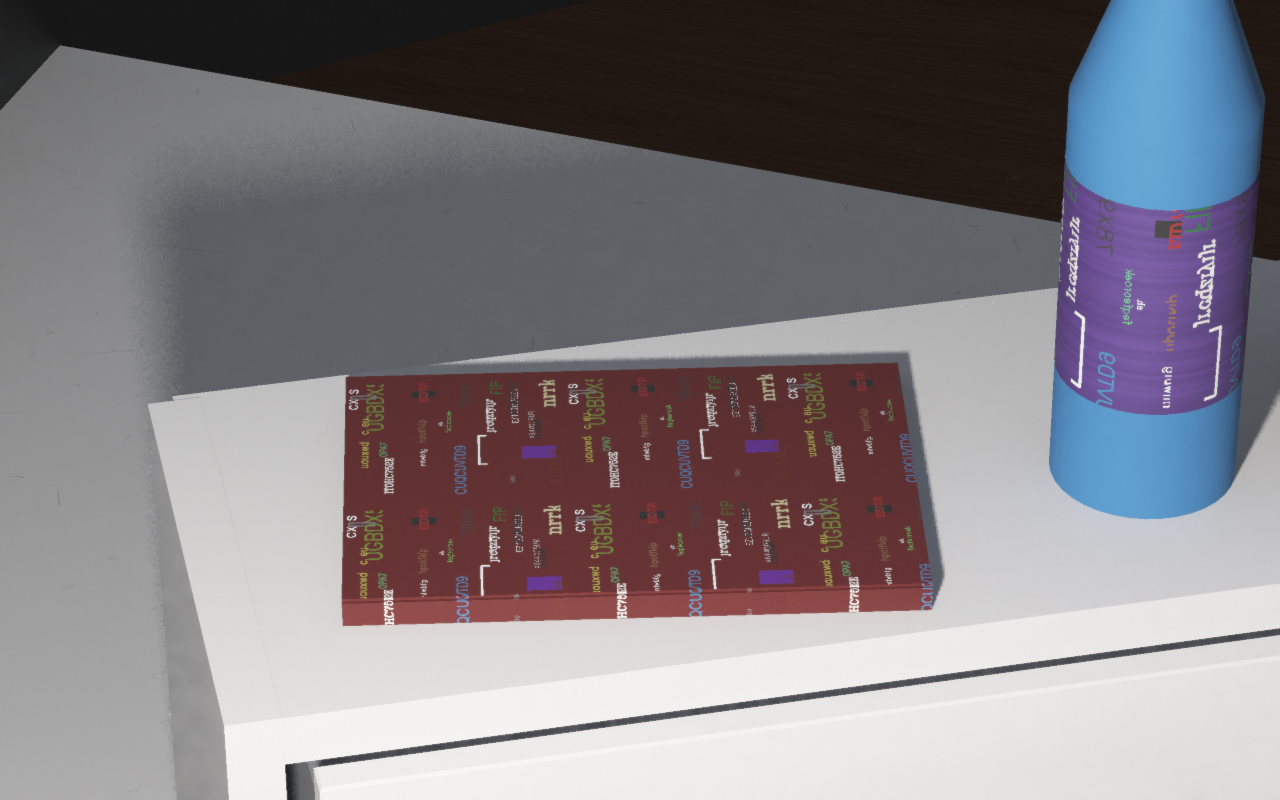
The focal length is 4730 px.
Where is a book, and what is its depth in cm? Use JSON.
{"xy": [630, 495], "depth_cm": 149.7}
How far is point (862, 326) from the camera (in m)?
1.60
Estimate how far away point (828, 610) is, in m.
1.46
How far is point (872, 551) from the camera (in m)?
1.47
